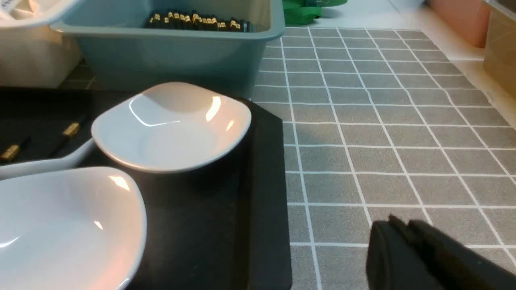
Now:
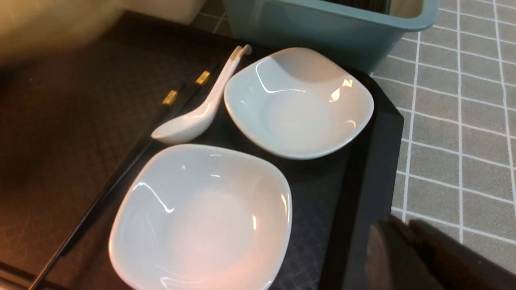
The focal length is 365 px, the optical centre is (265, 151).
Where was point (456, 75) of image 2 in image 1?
[325, 89]
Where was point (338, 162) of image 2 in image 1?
[230, 175]
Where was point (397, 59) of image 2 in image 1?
[270, 86]
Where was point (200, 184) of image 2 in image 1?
[70, 228]
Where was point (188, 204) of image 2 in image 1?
[55, 253]
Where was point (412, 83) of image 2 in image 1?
[287, 102]
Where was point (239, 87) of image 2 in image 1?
[110, 123]
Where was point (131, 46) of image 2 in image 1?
out of view
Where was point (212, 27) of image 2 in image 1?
[83, 87]
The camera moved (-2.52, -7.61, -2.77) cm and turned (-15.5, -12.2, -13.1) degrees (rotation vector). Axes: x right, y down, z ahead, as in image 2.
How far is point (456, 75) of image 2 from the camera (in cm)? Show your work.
Same point in image 1: (325, 89)
Lens distortion: small
With the camera's turn undone = (325, 89) rotated by (15.5, 12.2, 13.1) degrees = (445, 0)
Shift in y = 0 - 75 = -75 px
Pixels from centre = 0 - 151 = -151 px
Depth = (focal length · move down - pixels from centre · move ahead) / shift = (365 · (-7.61) - (-151) · (-2.77)) / (-75) = (-2777.65 - 418.27) / (-75) = -3195.92 / (-75) = 42.6 cm
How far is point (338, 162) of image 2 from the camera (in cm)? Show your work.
Same point in image 1: (230, 175)
Lens distortion: small
With the camera's turn undone = (230, 175) rotated by (15.5, 12.2, 13.1) degrees = (315, 76)
Shift in y = 76 - 162 = -86 px
Pixels from centre = 76 - 151 = -75 px
Depth = (focal length · move down - pixels from centre · move ahead) / shift = (365 · (-7.61) - (-75) · (-2.77)) / (-86) = (-2777.65 - 207.75) / (-86) = -2985.4 / (-86) = 34.7 cm
